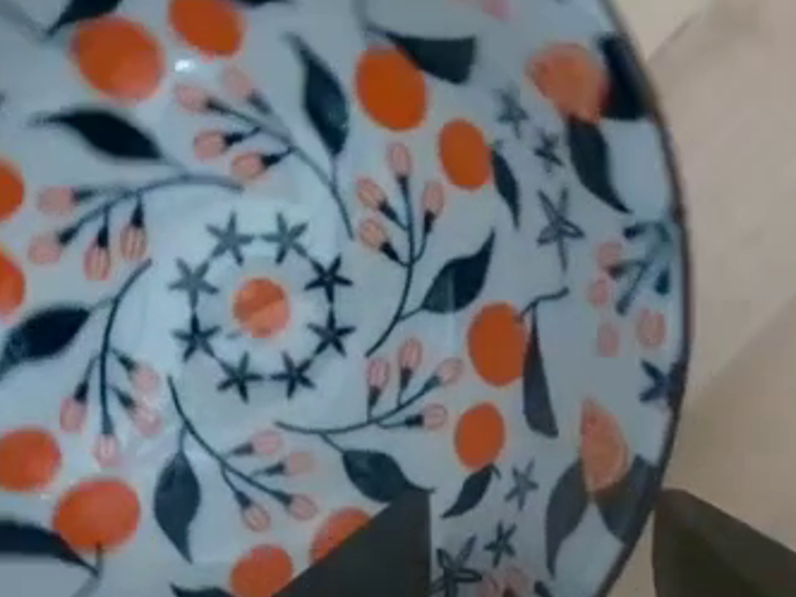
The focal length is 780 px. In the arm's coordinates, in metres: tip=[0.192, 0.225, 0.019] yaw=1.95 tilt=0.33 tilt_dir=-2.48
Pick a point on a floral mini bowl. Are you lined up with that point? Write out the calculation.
Floral mini bowl: at (202, 233)
Going straight down, the gripper lands at: (553, 526)
Offset right in the image ≈ -0.056 m
Offset up in the image ≈ 0.043 m
Image right, in the arm's axes = (cos(yaw), sin(yaw)) = (cos(1.95), sin(1.95)) = (-0.370, 0.929)
Image up, in the arm's axes = (-sin(yaw), cos(yaw)) = (-0.929, -0.370)
Move = offset right · image right + offset up · image up = -0.056 · (-0.370, 0.929) + 0.043 · (-0.929, -0.370) = (-0.019, -0.068) m
New position = tip + move = (0.192, 0.225) + (-0.019, -0.068) = (0.173, 0.157) m
Distance to move = √((-0.019)² + (-0.068)²) = 0.071 m
Lined up (within 0.02 m)? 0.071 ≥ 0.02, so no
